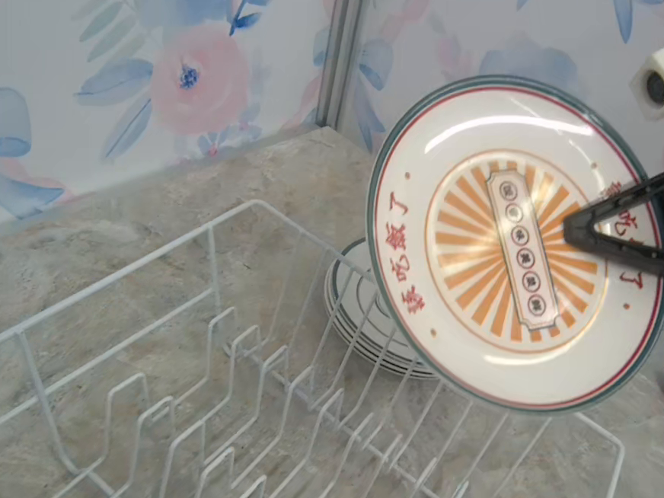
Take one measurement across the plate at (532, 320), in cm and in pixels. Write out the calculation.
Actual size: about 17.6 cm
Edge pixels: (483, 77), (541, 411)
Size in pixels = sqrt((541 - 483)^2 + (411 - 77)^2) = 339 px
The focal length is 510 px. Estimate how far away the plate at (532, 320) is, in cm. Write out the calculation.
Depth = focal length * actual size / size in pixels = 510 * 17.6 / 339 = 26.5 cm
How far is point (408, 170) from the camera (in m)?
0.28
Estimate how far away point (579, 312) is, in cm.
29.0
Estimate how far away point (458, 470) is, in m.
0.44
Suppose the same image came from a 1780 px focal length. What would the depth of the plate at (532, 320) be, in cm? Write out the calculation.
Depth = focal length * actual size / size in pixels = 1780 * 17.6 / 339 = 92.4 cm
